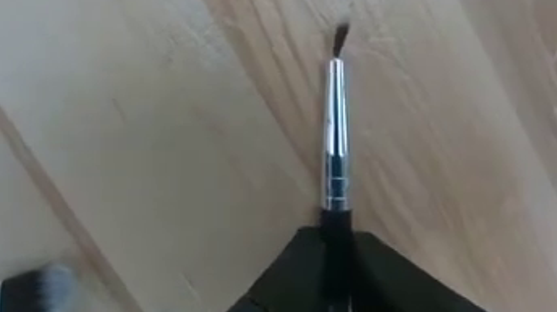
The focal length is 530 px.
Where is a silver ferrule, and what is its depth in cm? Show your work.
Position in the image: (337, 156)
Opposite edges: (335, 59), (335, 210)
Apparent size = 210 - 59 = 151 px
True size ≈ 2.4 cm
Depth = focal length * true size / apparent size = 530 * 2.4 / 151 = 8.4 cm
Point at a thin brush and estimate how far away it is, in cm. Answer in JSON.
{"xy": [337, 223], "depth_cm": 8.7}
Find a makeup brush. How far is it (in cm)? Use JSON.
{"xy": [20, 303], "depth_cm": 8.2}
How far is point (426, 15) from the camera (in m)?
0.08
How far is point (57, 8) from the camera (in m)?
0.08
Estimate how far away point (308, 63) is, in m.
0.08
